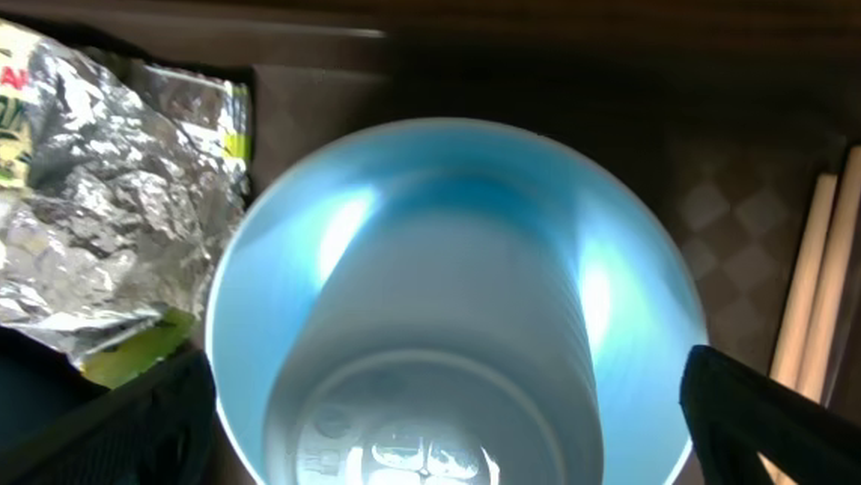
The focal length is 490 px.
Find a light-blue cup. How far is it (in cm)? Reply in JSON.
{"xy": [435, 170], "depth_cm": 11.0}
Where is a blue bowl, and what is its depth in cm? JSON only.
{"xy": [309, 216], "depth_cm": 11.6}
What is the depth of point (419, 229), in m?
0.100
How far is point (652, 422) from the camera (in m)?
0.118
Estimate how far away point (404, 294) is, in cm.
8.1
